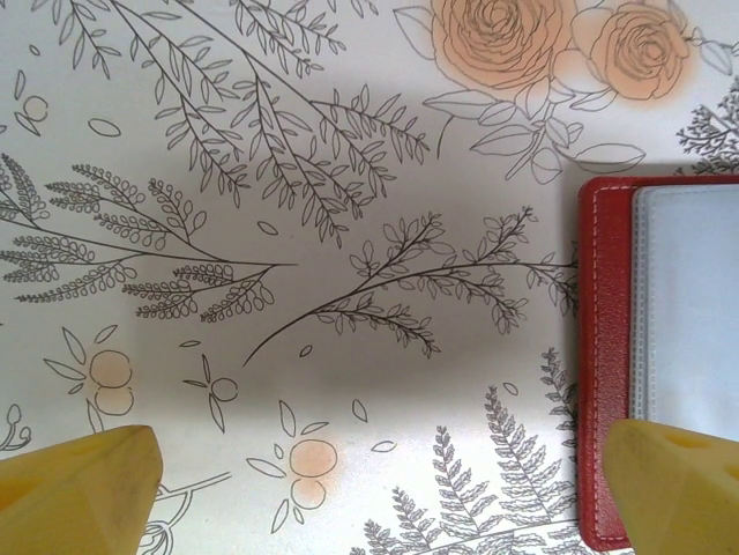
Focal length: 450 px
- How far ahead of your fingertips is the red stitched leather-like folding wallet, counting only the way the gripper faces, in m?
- ~0.047 m
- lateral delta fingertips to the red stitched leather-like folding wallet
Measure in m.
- 0.060 m right
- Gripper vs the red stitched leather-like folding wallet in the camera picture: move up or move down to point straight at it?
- up
